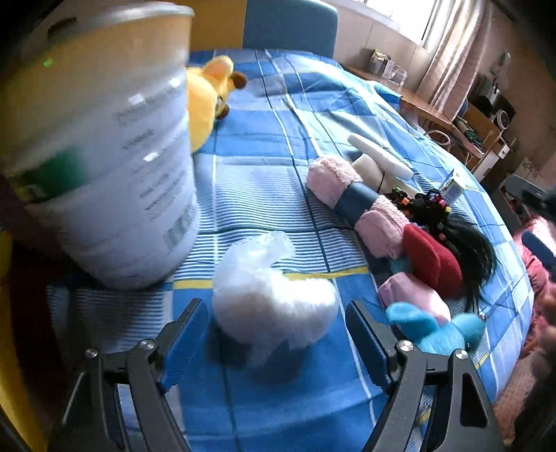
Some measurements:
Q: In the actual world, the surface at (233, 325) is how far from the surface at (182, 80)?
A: Roughly 13.7 centimetres
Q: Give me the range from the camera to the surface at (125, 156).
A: Roughly 6.6 centimetres
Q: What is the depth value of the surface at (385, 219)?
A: Roughly 17.5 centimetres
